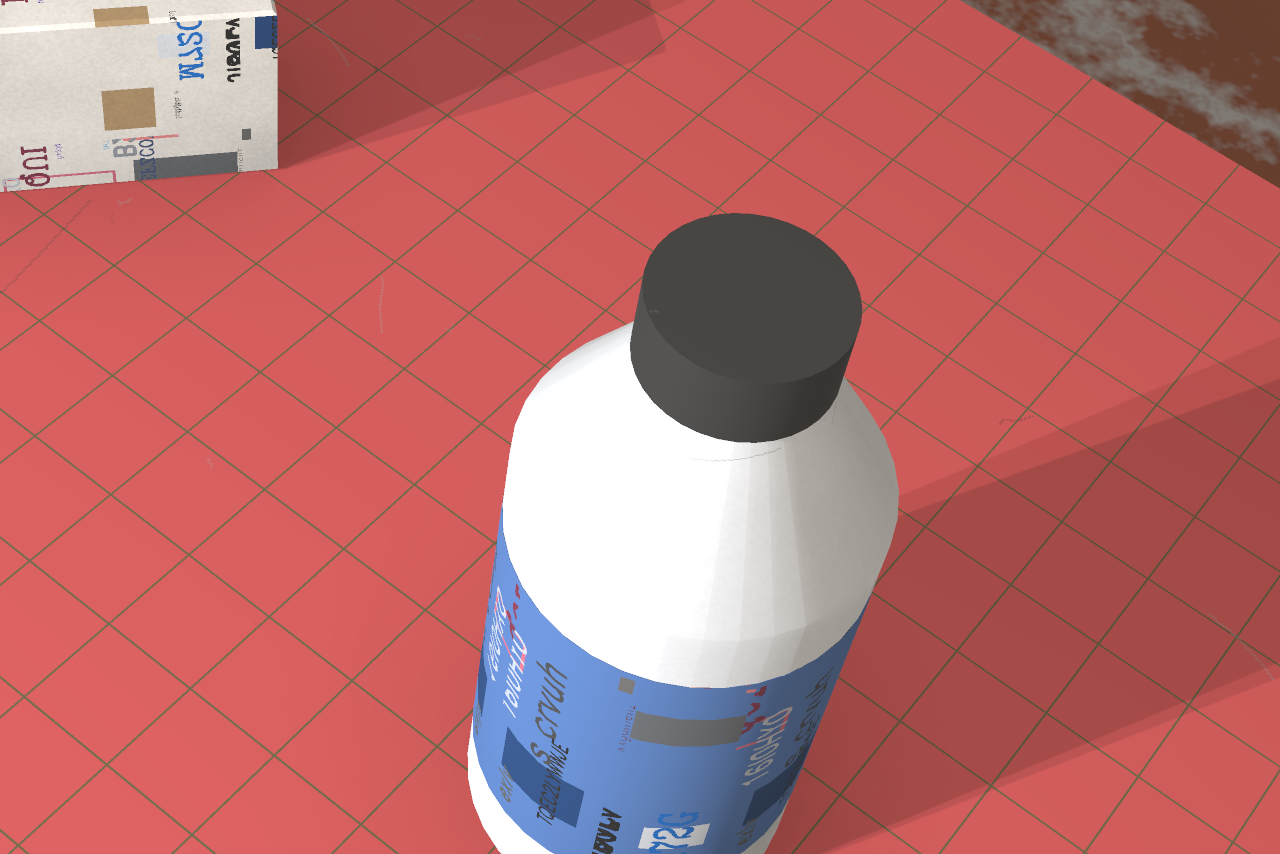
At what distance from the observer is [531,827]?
0.363 metres

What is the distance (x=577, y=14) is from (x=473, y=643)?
0.178 metres

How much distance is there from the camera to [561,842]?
1.183 feet

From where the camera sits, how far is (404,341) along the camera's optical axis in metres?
0.447

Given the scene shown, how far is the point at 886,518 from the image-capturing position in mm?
316

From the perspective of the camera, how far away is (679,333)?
0.929 ft

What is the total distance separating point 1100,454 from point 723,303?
0.617 feet

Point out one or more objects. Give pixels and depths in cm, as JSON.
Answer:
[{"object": "bottle", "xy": [682, 556], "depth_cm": 29.9}]

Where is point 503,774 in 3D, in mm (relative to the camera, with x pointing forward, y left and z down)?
(361, 23, 58)

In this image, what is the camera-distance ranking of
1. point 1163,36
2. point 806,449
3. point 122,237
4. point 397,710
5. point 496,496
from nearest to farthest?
1. point 806,449
2. point 397,710
3. point 496,496
4. point 122,237
5. point 1163,36

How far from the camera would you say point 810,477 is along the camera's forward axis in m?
0.299

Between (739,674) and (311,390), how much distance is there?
0.155m

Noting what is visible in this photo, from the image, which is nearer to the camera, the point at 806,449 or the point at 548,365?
the point at 806,449

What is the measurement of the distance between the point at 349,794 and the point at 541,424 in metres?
0.102

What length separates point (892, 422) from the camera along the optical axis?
1.479 ft

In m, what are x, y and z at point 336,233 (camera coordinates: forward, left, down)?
(0.462, 0.065, -0.042)

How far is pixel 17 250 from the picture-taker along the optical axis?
0.448m

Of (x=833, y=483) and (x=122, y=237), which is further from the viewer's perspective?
(x=122, y=237)
